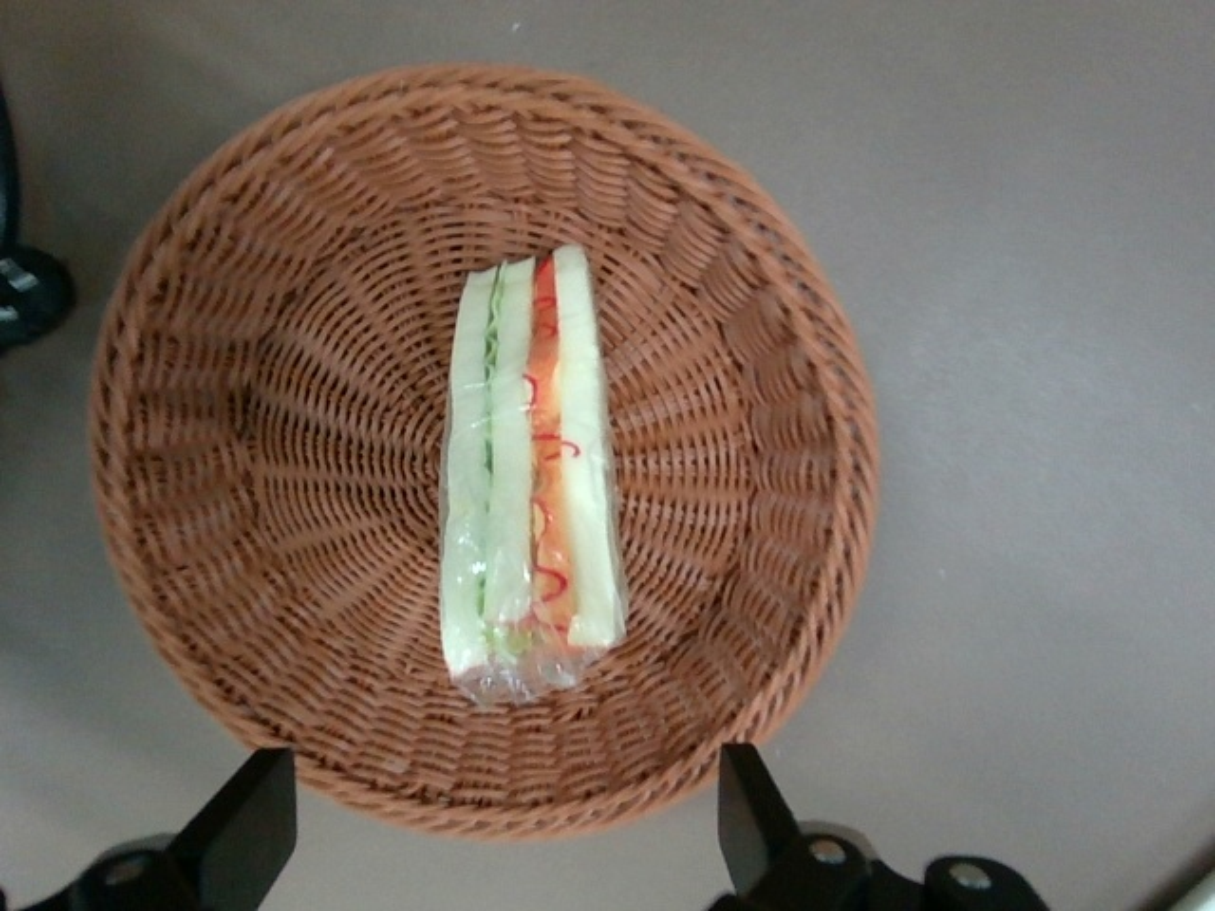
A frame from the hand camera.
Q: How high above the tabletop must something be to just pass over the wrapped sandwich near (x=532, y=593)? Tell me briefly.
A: Its top is 13 centimeters up.
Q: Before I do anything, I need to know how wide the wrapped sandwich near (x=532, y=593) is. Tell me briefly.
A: It's about 5 centimeters across.
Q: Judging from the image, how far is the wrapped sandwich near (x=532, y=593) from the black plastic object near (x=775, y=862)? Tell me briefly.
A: Roughly 11 centimeters in a straight line.
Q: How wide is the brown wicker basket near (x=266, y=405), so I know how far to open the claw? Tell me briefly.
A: About 29 centimeters across.
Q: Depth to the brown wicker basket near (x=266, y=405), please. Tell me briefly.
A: Estimated at 31 centimeters.
